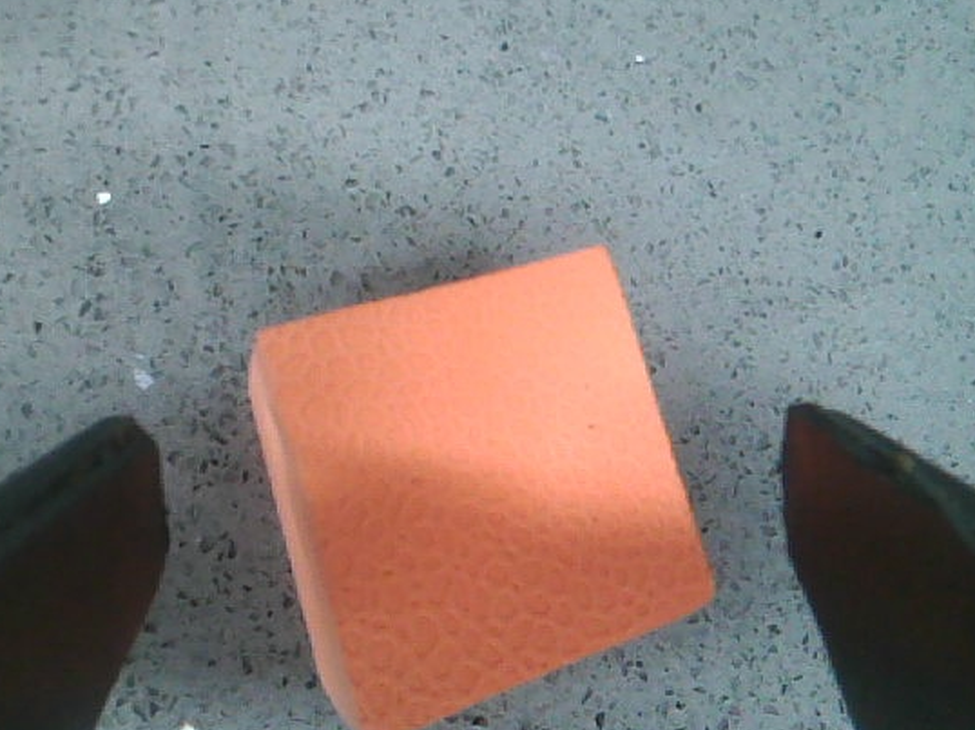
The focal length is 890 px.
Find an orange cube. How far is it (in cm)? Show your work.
Pixel: (482, 504)
Endpoints: (414, 293), (531, 678)
Span in the image = √((531 - 414)² + (678 - 293)²) = 402 px
Actual span ≈ 5.8 cm
Distance = focal length · actual span / span in the image = 890 · 5.8 / 402 = 12.8 cm
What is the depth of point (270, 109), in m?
0.207
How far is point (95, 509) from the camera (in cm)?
8.3
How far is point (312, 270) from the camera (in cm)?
19.9
